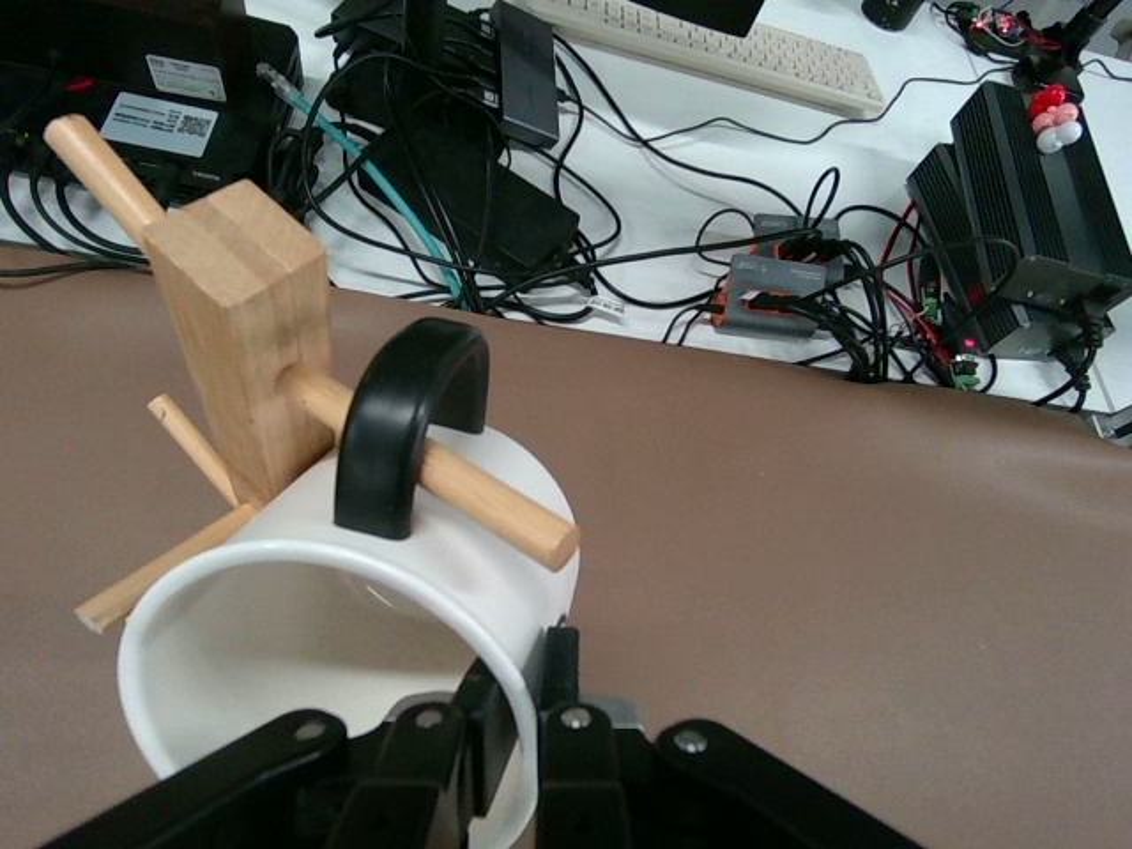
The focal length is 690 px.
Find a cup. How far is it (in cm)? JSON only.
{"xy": [308, 611], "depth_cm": 20.1}
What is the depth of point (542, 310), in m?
0.589
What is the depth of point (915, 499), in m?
0.581
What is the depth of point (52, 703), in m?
0.378
